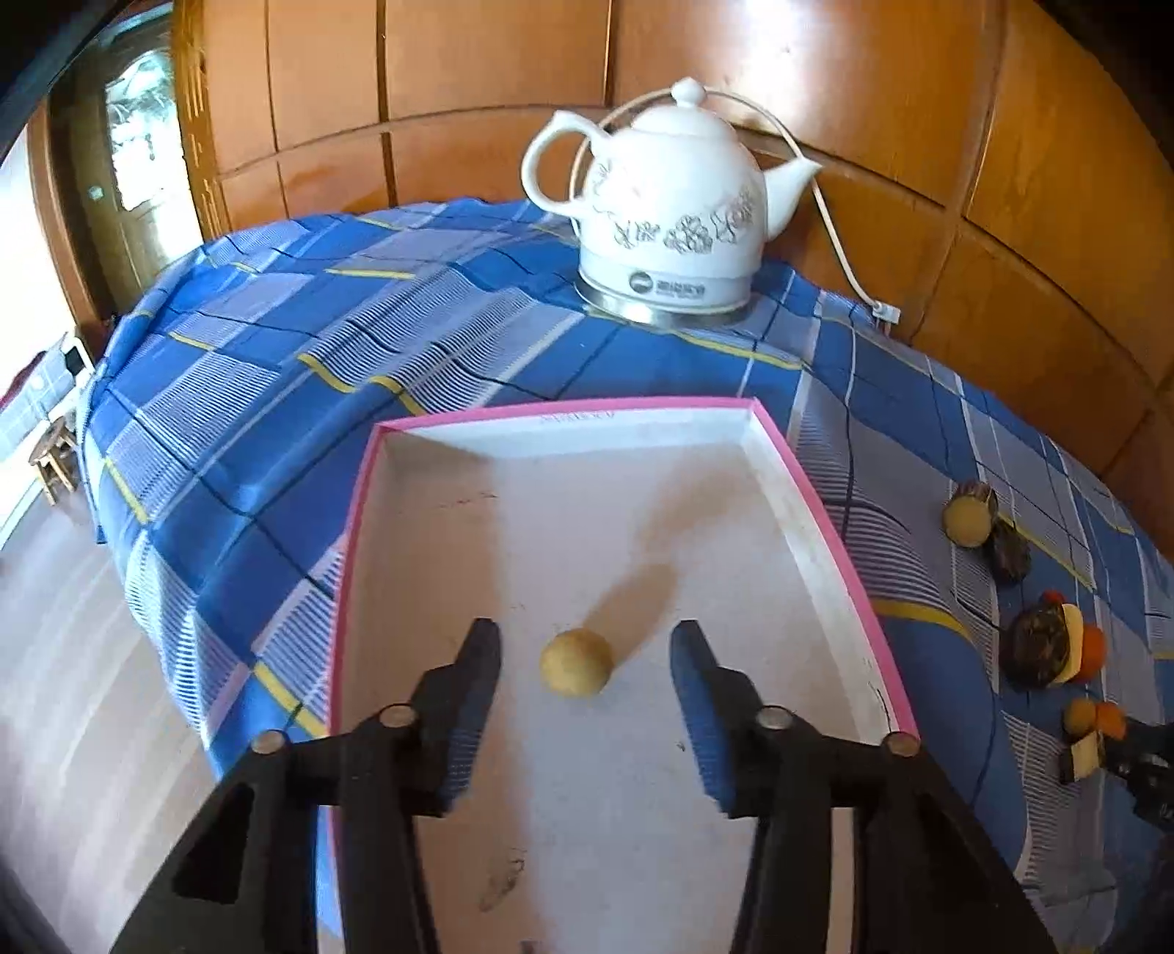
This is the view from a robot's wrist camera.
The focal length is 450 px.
If you ran a tape measure from the lens to each object, which of the white electric kettle or the small yellow round fruit seen at column 577, row 664 would give the larger reading? Answer: the white electric kettle
With fake shallow focus locked on the nearest part of the scene, which of the small yellow round fruit seen at column 577, row 664 or the white electric kettle would look crisper? Answer: the small yellow round fruit
